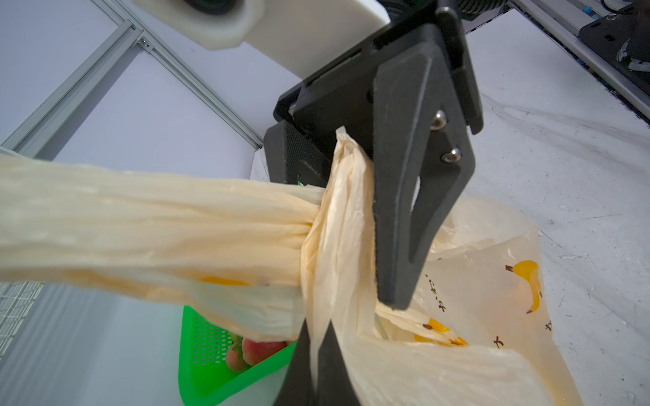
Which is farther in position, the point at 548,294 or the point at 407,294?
the point at 548,294

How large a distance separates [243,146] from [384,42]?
0.714 metres

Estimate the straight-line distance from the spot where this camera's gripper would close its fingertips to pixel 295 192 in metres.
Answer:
0.055

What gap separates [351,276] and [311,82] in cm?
9.1

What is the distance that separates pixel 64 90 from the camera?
0.365 m

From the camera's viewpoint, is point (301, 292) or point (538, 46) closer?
point (301, 292)

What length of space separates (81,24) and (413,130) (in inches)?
26.72

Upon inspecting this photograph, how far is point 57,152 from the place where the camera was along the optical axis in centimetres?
35.8

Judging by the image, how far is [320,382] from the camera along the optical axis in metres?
0.062

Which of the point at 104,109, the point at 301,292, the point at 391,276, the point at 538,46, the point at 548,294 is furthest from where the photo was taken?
the point at 104,109

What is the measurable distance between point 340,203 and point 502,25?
1.970 feet

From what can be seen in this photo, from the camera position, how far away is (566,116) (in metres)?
0.321

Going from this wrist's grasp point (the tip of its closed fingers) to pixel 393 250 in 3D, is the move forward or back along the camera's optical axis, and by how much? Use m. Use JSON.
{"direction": "back", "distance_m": 0.020}

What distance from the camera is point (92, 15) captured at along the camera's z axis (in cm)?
46.2

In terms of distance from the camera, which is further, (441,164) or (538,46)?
(538,46)

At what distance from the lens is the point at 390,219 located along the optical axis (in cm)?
7.5

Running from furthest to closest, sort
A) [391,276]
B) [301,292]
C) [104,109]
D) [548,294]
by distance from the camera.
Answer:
[104,109] > [548,294] > [301,292] > [391,276]

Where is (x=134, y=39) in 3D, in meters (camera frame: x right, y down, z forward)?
(-0.402, -0.328, 0.495)

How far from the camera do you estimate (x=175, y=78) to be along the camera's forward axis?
1.947ft

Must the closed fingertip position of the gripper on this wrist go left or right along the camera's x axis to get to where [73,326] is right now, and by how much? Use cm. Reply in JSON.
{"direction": "left", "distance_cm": 34.9}

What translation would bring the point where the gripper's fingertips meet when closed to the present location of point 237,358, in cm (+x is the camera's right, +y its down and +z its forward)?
(-13.7, 19.8, 28.9)

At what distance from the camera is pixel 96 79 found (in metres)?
0.409

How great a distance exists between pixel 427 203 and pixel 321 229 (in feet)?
0.157

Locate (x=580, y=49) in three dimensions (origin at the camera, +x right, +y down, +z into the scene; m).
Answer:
(0.402, -0.216, 0.350)

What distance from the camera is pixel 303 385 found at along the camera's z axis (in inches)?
2.42

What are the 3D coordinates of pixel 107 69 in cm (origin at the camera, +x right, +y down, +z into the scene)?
(-39.8, -23.0, 42.8)

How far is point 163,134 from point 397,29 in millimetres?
586
